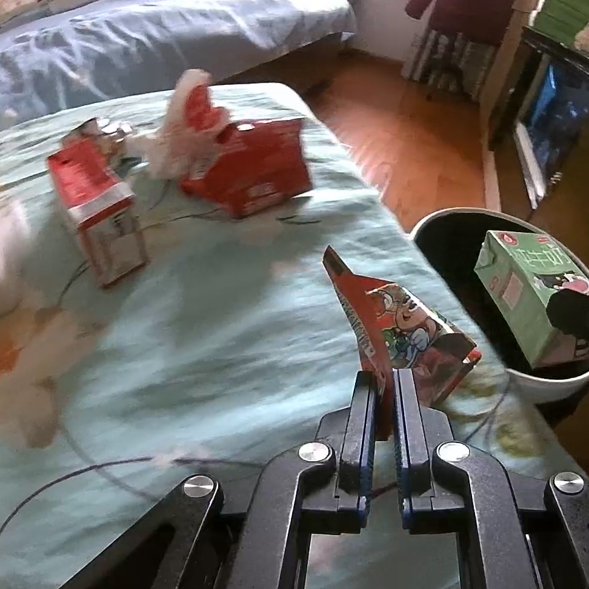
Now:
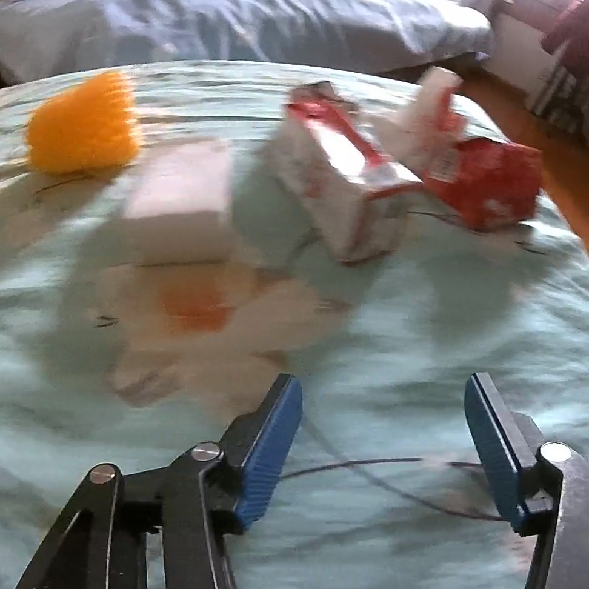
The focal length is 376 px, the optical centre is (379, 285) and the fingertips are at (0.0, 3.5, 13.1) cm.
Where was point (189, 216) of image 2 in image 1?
out of view
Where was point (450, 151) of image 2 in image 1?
[214, 147]
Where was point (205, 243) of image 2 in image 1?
out of view
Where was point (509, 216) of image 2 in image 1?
[272, 193]
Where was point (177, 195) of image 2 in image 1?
out of view
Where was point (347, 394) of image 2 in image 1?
[95, 406]
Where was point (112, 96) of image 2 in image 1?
out of view
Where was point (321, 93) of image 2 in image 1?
[86, 132]
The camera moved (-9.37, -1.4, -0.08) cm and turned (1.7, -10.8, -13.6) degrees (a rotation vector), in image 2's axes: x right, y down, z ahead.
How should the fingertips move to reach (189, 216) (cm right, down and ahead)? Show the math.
In image 1: out of view, so can't triangulate
Depth by eye ~ 14.2 cm
Right of the camera ~ -8.0 cm
Down from the camera ~ -2.9 cm
From the fingertips = (right, down, depth) - fingertips = (-8.0, -2.9, 14.2) - (0.0, 3.5, 13.1) = (-8.0, -6.4, 1.1) cm
If I closed now, would that point be between the fingertips? no
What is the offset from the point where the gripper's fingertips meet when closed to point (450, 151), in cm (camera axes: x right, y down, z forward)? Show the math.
In image 1: (214, 147)
Lens distortion: too large to triangulate
Depth by eye ~ 23.9 cm
Right of the camera ~ 4.8 cm
Down from the camera ~ -9.0 cm
From the fingertips = (right, down, depth) - fingertips = (4.8, -9.0, 23.9) - (0.0, 3.5, 13.1) = (4.8, -12.5, 10.8) cm
If I closed now, would that point be between the fingertips? no
